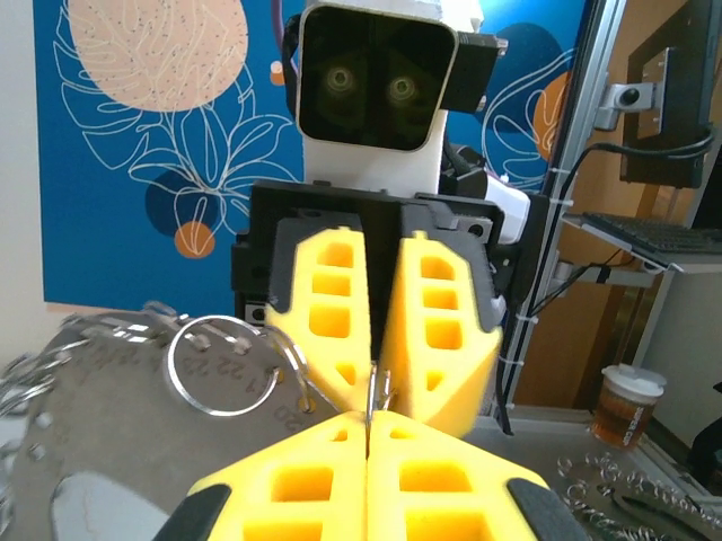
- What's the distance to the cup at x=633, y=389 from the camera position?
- about 29.4in
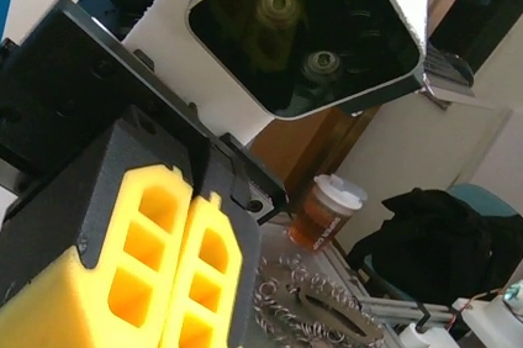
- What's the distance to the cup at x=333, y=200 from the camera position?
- about 33.0in
